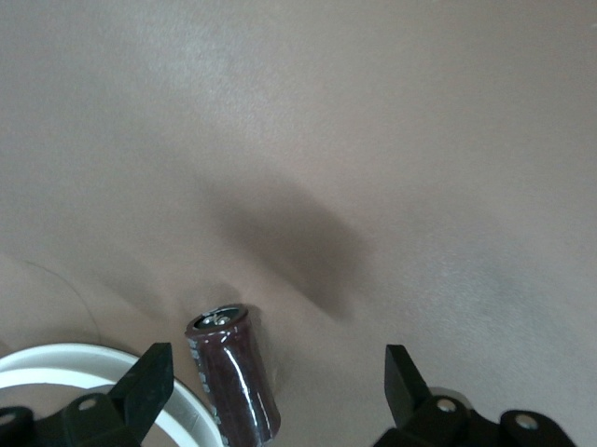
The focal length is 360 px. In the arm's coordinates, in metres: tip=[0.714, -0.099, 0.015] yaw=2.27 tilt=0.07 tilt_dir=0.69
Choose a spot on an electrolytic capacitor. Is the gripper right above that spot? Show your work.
Electrolytic capacitor: at (225, 351)
Where the gripper would land: (281, 342)
Error right in the image ≈ -0.023 m
Error up in the image ≈ 0.008 m (measured parallel to the ground, though from here the point appears below the landing spot)
Image right, in the arm's axes = (cos(yaw), sin(yaw)) = (cos(2.27), sin(2.27)) = (-0.644, 0.765)
Image up, in the arm's axes = (-sin(yaw), cos(yaw)) = (-0.765, -0.644)
Move = error right · image right + error up · image up = -0.023 · (-0.644, 0.765) + 0.008 · (-0.765, -0.644) = (0.009, -0.023) m
Goal = tip + move = (0.714, -0.099) + (0.009, -0.023) = (0.723, -0.122) m
Length of the move = √(0.009² + (-0.023)²) = 0.025 m
Lined up (within 0.02 m)? 0.025 ≥ 0.02, so no
